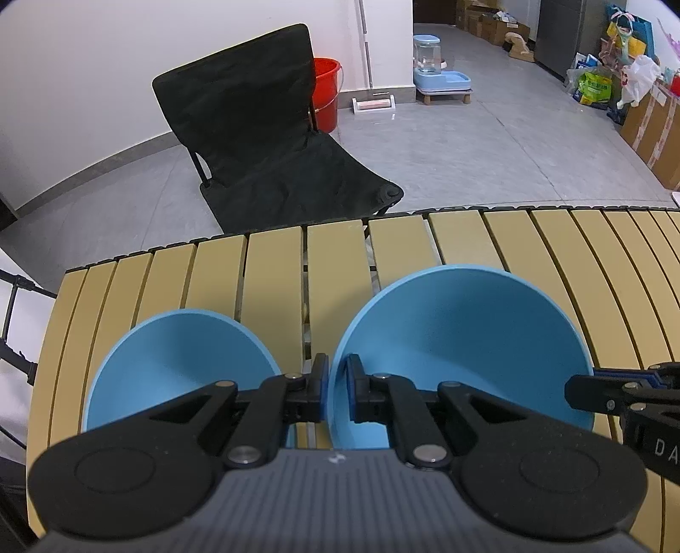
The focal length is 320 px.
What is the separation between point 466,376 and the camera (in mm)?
209

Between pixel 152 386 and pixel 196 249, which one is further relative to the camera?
pixel 196 249

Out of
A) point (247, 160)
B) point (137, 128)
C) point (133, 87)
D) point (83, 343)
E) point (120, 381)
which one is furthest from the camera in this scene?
point (137, 128)

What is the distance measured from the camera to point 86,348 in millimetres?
255

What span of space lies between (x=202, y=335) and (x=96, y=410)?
97 millimetres

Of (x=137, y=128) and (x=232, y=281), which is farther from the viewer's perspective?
(x=137, y=128)

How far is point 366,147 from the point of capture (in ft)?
3.906

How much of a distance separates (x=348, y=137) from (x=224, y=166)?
729 mm

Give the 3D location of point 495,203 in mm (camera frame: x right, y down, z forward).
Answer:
(532, -281, 977)

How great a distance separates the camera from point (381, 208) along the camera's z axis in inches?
24.53

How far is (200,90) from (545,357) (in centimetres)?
69.9

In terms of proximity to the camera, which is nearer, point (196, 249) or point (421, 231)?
point (421, 231)

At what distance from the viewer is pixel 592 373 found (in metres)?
0.130

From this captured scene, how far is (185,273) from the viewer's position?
0.293 meters

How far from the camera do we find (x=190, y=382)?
8.30 inches

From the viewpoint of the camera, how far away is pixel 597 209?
0.935 ft

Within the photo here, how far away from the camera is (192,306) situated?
0.270 metres

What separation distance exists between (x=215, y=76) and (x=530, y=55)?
275.4cm

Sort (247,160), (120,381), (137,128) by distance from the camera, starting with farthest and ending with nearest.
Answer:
1. (137,128)
2. (247,160)
3. (120,381)

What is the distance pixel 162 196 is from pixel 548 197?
1.571 m

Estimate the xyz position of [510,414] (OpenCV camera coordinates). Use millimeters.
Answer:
(45, 34, 70)

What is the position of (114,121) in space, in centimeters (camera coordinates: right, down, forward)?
(-121.1, -87.4, 121.0)

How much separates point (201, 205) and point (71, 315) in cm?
92.9
